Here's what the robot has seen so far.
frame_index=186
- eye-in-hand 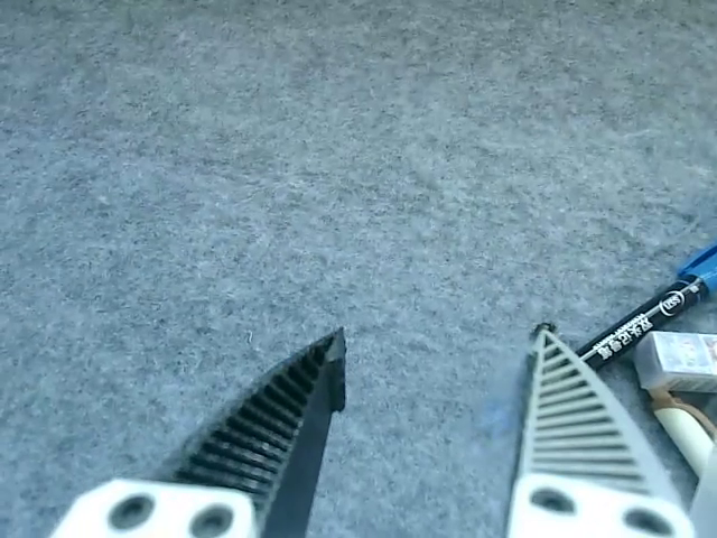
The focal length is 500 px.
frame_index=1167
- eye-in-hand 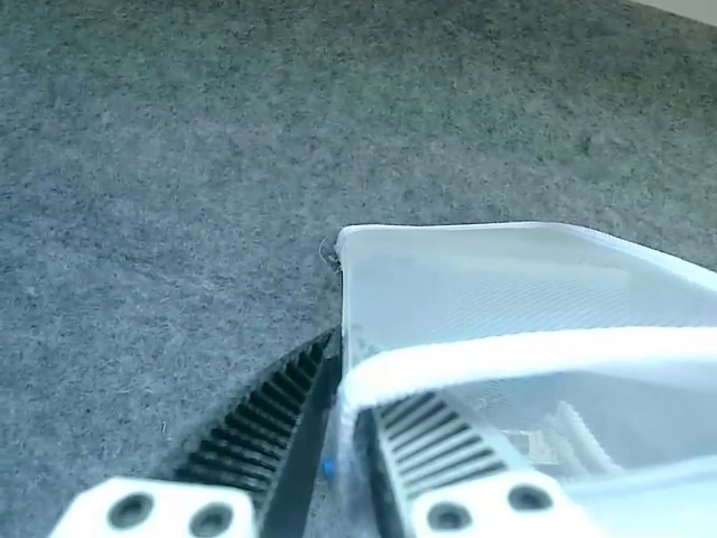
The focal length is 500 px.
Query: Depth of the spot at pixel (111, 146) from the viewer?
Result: 28.5 cm
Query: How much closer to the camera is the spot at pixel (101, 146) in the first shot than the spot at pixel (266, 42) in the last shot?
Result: 6.4 cm
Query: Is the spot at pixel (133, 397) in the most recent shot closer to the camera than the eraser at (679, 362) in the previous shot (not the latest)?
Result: Nope
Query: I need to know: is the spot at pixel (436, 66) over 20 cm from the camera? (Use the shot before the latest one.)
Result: Yep
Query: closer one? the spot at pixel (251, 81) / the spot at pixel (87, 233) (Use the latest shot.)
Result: The spot at pixel (87, 233)
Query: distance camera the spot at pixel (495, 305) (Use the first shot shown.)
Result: 21.1 cm
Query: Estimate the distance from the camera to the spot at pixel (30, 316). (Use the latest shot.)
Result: 25.1 cm
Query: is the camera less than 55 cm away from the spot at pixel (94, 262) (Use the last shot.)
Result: Yep
